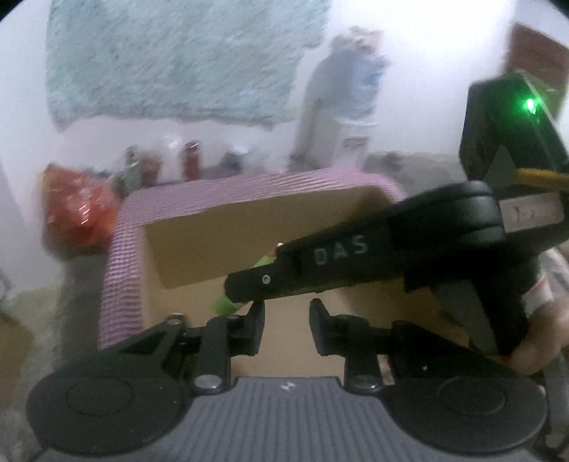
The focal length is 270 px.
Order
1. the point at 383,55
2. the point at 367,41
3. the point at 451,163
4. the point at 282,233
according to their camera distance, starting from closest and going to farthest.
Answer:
the point at 282,233 < the point at 367,41 < the point at 383,55 < the point at 451,163

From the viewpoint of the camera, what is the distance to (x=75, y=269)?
31.24 inches

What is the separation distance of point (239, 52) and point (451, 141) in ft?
7.110

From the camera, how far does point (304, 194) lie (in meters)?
0.325

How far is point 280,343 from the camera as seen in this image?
0.963 feet

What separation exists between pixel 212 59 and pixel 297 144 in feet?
2.512

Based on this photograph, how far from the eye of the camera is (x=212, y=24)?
0.907m

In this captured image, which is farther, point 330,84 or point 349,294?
point 330,84

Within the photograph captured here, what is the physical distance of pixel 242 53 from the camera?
1.079 meters

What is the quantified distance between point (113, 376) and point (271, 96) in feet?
4.935

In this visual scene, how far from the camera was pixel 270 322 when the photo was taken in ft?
1.025

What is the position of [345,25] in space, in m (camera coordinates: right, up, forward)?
(0.334, 1.226, 1.132)

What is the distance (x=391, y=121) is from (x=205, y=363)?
2.046 m

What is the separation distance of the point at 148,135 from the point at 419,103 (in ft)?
6.207

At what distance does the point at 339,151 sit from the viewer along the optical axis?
4.860ft

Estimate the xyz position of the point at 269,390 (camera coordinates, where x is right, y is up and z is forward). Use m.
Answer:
(-0.004, -0.037, 0.058)

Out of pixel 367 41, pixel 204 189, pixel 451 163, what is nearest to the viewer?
pixel 204 189

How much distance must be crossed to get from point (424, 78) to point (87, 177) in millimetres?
2213

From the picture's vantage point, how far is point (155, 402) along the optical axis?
4.9 cm

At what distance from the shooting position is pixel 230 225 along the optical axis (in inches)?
12.08

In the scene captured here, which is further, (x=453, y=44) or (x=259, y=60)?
(x=453, y=44)

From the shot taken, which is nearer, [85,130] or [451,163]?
[85,130]

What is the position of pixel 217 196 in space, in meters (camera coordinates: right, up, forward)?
(-0.128, 0.080, 0.475)
